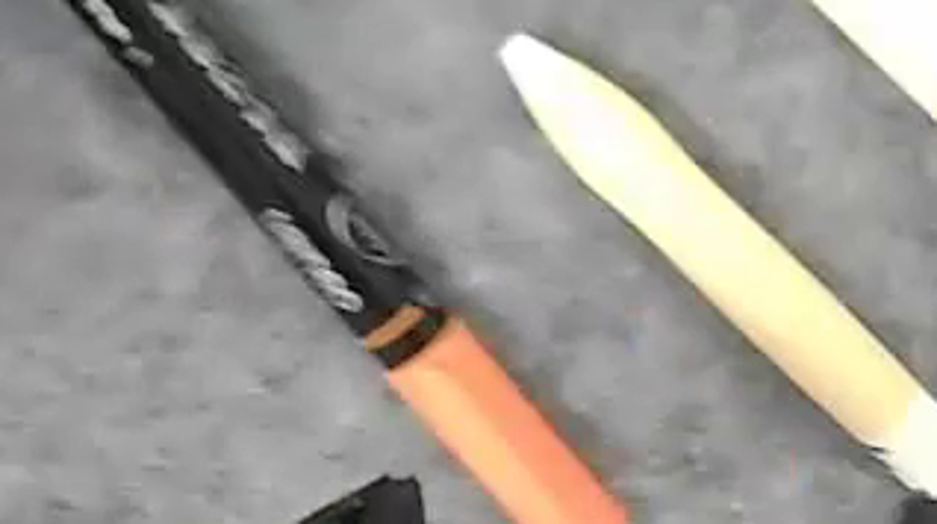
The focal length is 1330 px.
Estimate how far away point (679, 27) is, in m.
0.167
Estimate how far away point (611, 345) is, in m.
0.185
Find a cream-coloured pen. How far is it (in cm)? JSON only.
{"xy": [602, 131], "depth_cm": 16.8}
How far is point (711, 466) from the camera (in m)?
0.193
